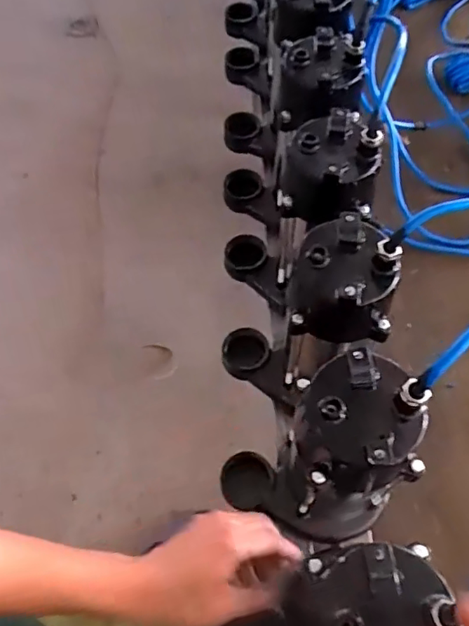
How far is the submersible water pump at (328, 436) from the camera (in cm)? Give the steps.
Edges: (241, 509), (391, 360)
Physical size ~ 18.0 cm
Apparent size = sqrt((391 - 241)**2 + (509 - 360)**2) = 211 px
Focal length ~ 540 px
Distance = focal length * physical size / apparent size = 540 * 18.0 / 211 = 46.1 cm
